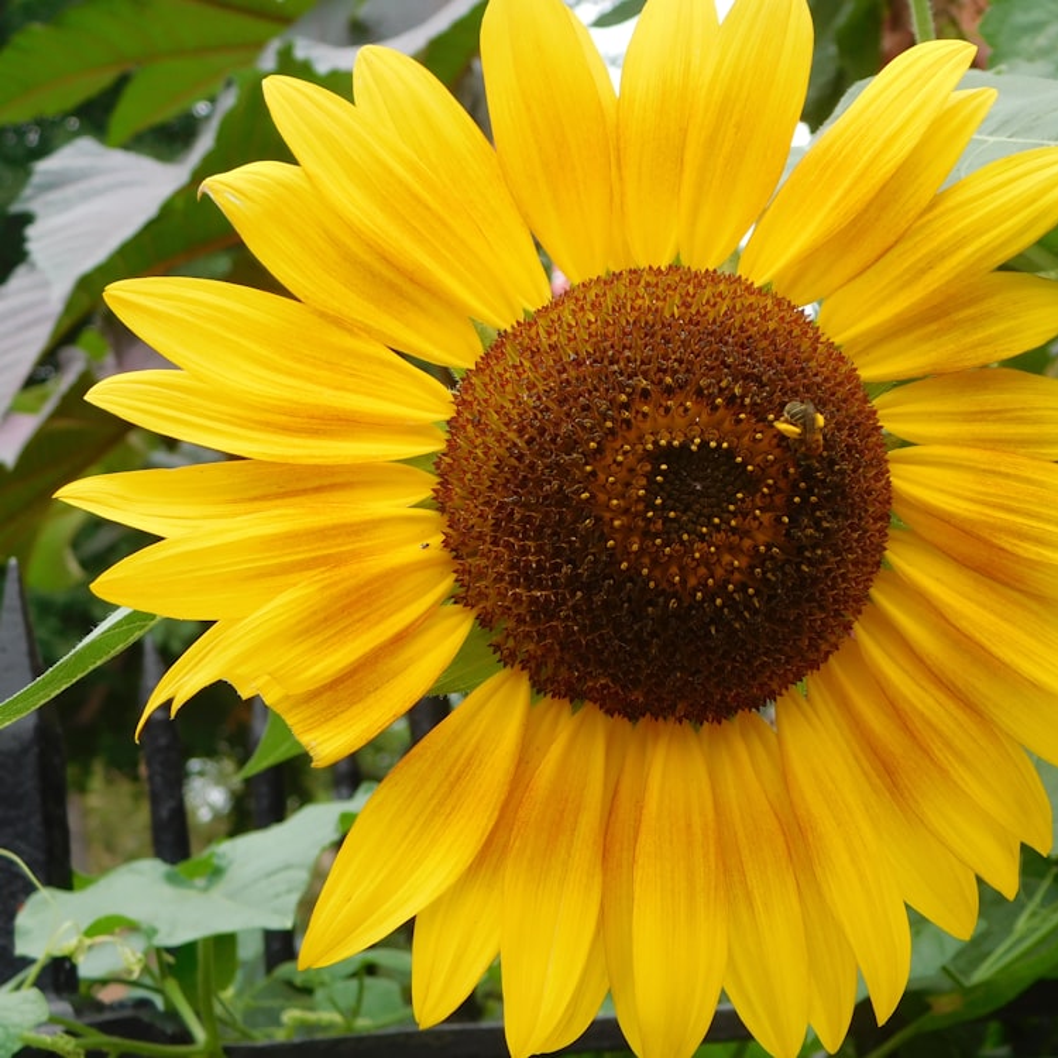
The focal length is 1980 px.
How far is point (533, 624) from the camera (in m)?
0.45
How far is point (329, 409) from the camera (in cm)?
44.3
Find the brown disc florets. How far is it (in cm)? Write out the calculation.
Position in the image: (665, 493)
Opposite edges: (580, 285), (749, 708)
Size in pixels = √((749 − 580)² + (708 − 285)²) = 456 px
Real size ≈ 10.4 cm
Depth = focal length × real size ÷ size in pixels = 1980 × 10.4 ÷ 456 = 45.2 cm
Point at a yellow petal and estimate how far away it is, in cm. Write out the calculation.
Position in the image: (240, 491)
Opposite edges: (57, 497), (435, 483)
Size in pixels = √((435 − 57)² + (497 − 483)²) = 378 px
Real size ≈ 8.2 cm
Depth = focal length × real size ÷ size in pixels = 1980 × 8.2 ÷ 378 = 43.0 cm
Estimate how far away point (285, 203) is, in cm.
44.1
